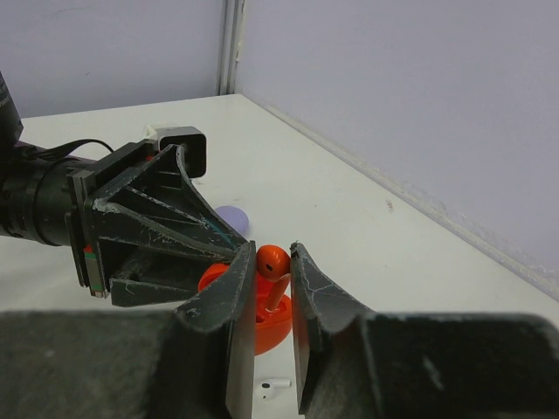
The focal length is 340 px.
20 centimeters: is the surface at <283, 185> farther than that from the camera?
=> yes
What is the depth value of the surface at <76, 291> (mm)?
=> 314 millimeters
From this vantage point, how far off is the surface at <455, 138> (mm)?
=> 468 millimeters
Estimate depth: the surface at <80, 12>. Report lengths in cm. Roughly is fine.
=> 55 centimeters
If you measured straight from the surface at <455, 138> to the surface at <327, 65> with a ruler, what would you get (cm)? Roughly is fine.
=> 25 centimeters
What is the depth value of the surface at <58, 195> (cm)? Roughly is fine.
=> 20 centimeters
